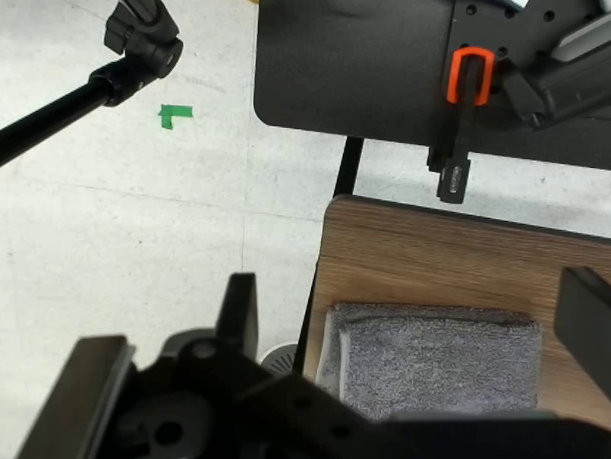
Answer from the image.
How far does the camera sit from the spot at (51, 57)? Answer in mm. 1240
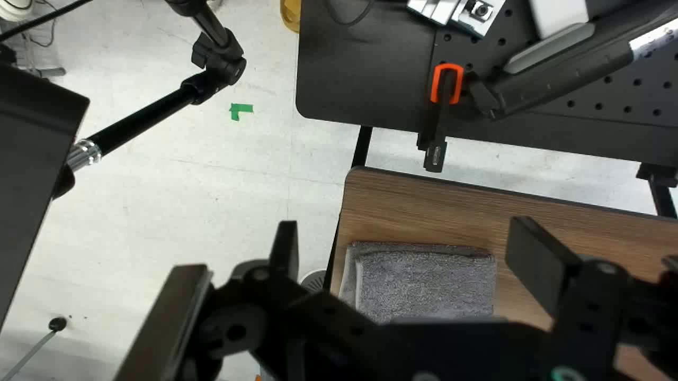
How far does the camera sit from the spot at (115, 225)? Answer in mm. 1495
